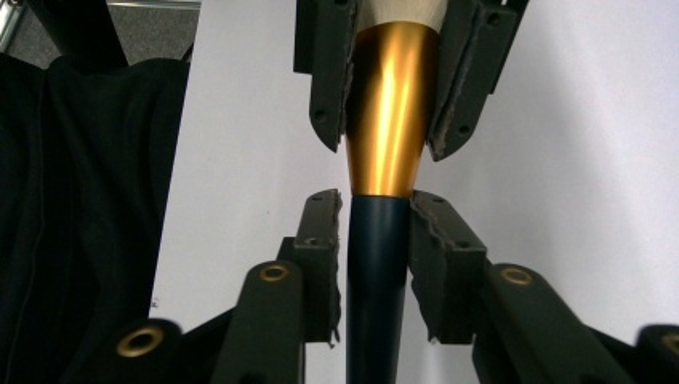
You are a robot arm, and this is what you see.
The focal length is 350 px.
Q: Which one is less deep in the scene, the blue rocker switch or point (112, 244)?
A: I can't see the blue rocker switch here.
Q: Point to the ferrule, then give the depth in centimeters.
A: (377, 205), 8.0 cm
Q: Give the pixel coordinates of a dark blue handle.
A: (377, 280)
